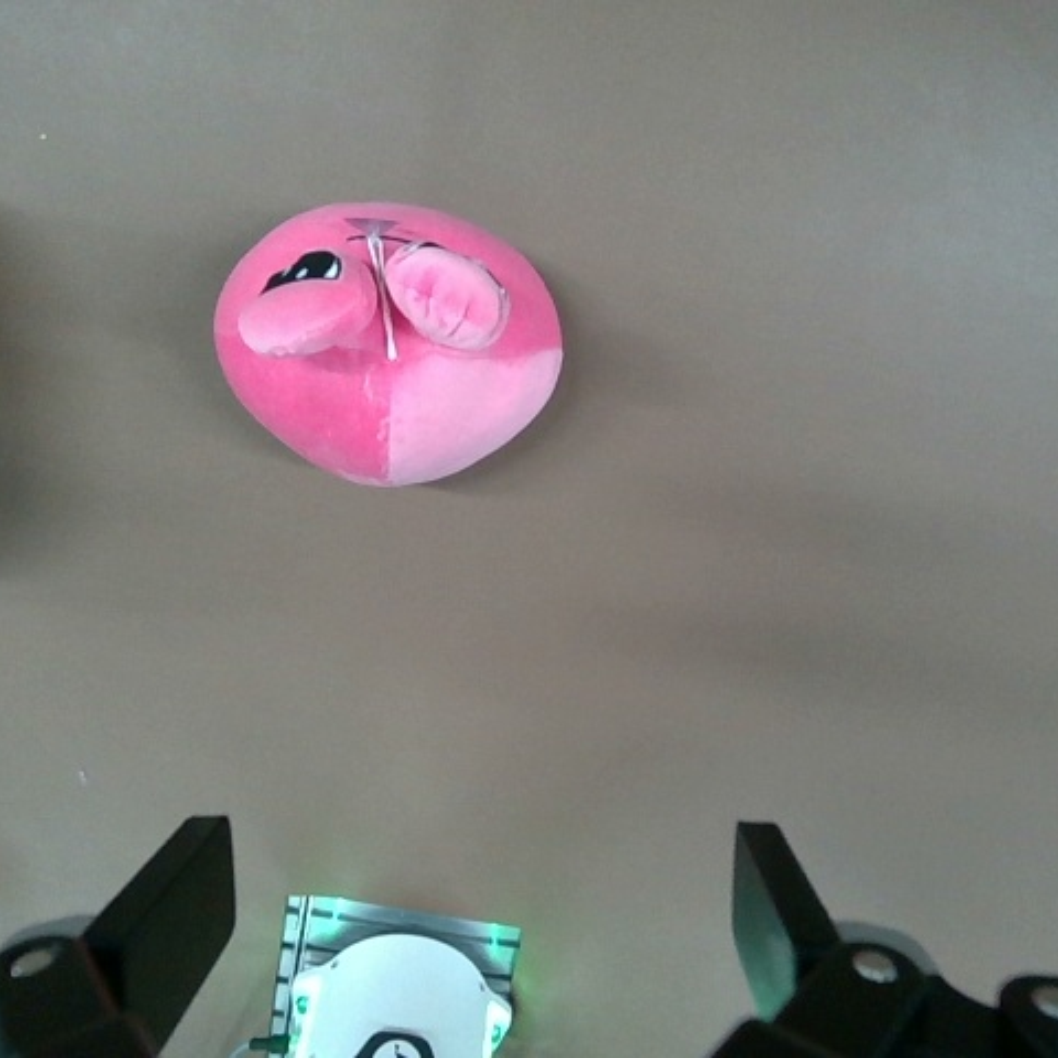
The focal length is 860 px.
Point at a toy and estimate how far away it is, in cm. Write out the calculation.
Location: (393, 364)
Edges: (252, 249), (522, 428)
Span in pixels = √((522 - 252)² + (428 - 249)²) = 324 px
Physical span ≈ 16.8 cm
Distance = focal length × physical span / span in pixels = 860 × 16.8 / 324 = 44.6 cm
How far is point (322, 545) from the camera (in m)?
0.588
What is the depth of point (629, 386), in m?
0.556
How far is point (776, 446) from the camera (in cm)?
57.2
